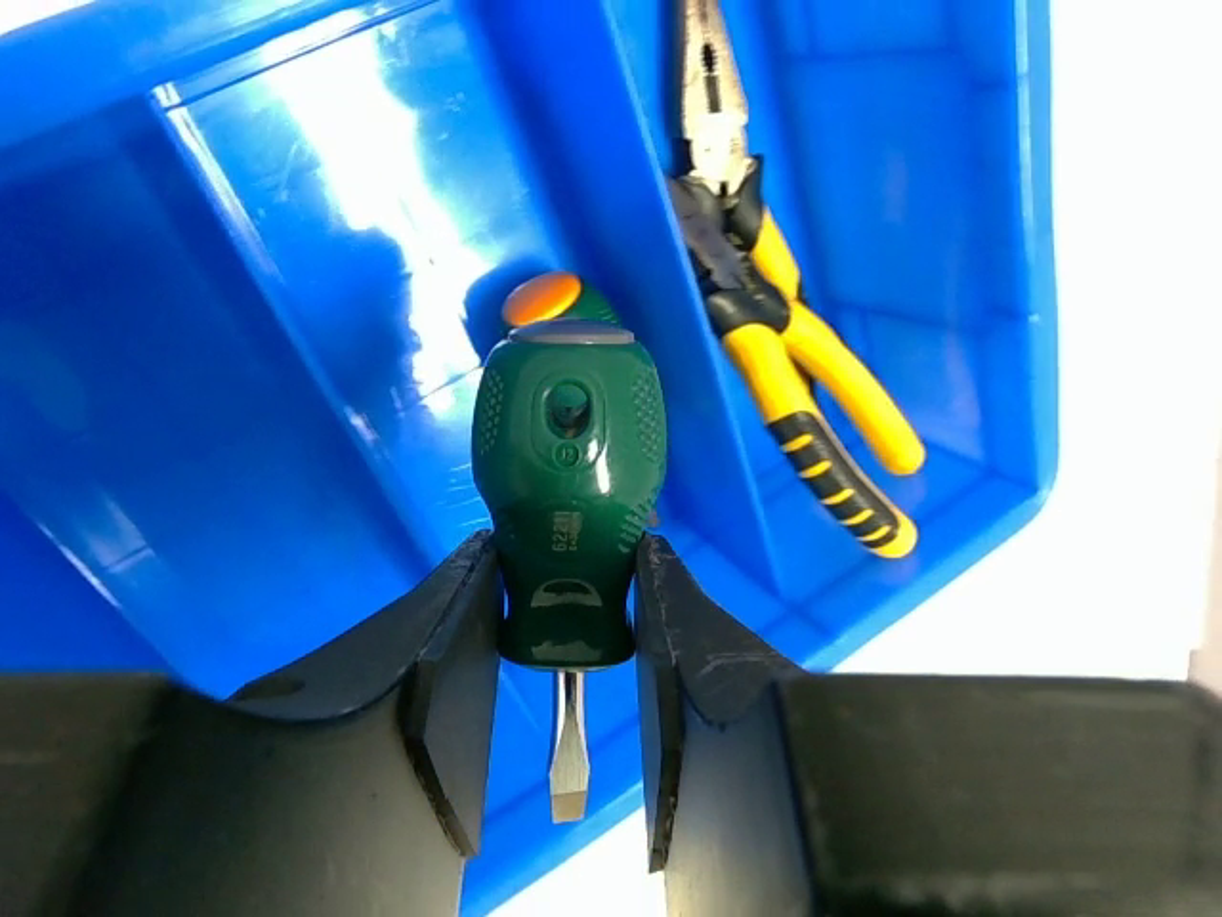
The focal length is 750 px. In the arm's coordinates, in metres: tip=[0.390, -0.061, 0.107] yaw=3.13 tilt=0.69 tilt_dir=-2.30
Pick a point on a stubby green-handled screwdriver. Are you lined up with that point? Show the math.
Stubby green-handled screwdriver: pixel (568, 478)
Where the gripper would land, going straight down: (440, 426)
Error right in the image ≈ -0.009 m, after correcting for the viewing angle (in raw pixels, the point is right of the landing spot)
Error up in the image ≈ 0.024 m, after correcting for the viewing angle (in raw pixels, the point is below the landing spot)
Image right, in the arm's axes = (cos(yaw), sin(yaw)) = (cos(3.13), sin(3.13)) = (-1.000, 0.012)
Image up, in the arm's axes = (-sin(yaw), cos(yaw)) = (-0.012, -1.000)
Move = error right × image right + error up × image up = -0.009 × (-1.000, 0.012) + 0.024 × (-0.012, -1.000) = (0.009, -0.024) m
Goal = tip + move = (0.390, -0.061) + (0.009, -0.024) = (0.399, -0.085) m
Length of the move = √(0.009² + (-0.024)²) = 0.026 m
Lined up (within 0.02 m)? 0.026 ≥ 0.02, so no
